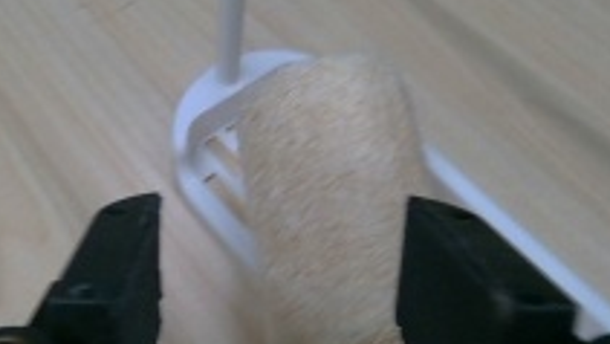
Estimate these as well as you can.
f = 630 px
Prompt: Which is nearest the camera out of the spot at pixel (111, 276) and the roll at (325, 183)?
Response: The spot at pixel (111, 276)

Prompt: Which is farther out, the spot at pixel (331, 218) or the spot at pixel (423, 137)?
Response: The spot at pixel (423, 137)

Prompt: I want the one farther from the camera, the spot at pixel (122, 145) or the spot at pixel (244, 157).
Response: The spot at pixel (122, 145)

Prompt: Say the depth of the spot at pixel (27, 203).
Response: Around 187 mm

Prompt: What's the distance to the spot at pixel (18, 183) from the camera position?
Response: Around 191 mm

